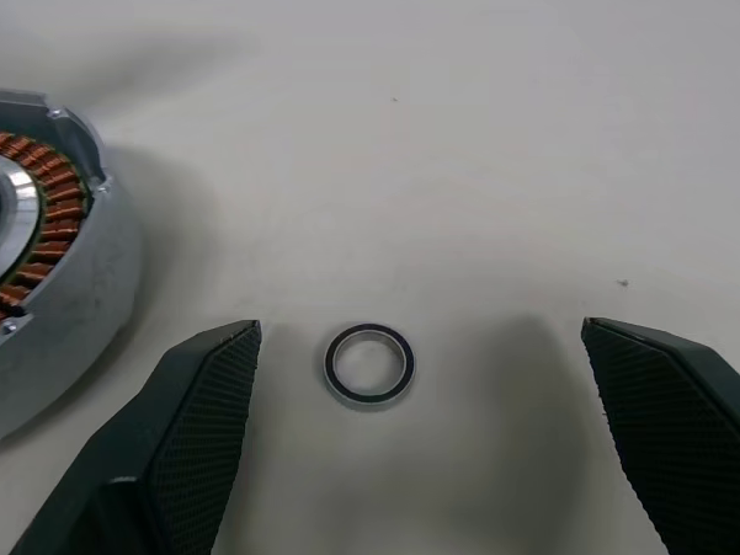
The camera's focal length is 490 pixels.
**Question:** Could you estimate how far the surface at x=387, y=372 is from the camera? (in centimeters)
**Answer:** Estimated at 11.0cm.

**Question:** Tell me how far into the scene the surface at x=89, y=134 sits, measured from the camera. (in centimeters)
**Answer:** That's 11.7cm.

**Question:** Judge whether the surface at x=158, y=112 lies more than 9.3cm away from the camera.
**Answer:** Yes

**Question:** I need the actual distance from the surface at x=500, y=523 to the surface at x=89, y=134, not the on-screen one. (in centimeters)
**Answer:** About 12.7cm apart.

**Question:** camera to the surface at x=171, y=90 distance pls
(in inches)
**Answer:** I'd say 6.5in.

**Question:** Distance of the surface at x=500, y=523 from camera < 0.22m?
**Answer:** Yes

